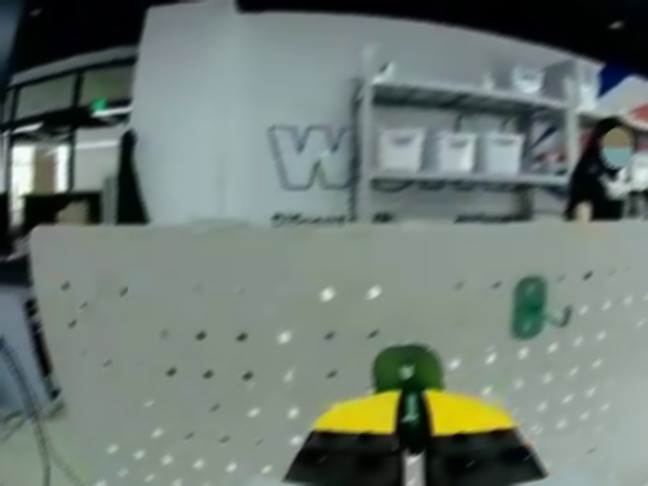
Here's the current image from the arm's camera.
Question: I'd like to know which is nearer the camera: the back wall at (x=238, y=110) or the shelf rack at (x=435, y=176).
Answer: the shelf rack

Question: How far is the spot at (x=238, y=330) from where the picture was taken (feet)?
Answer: 0.7 feet

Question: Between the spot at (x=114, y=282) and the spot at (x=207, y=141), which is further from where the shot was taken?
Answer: the spot at (x=207, y=141)

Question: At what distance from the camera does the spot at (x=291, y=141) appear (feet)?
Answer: 8.4 feet

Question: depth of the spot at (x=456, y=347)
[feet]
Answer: 0.7 feet

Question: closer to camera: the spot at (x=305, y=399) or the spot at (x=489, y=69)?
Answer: the spot at (x=305, y=399)

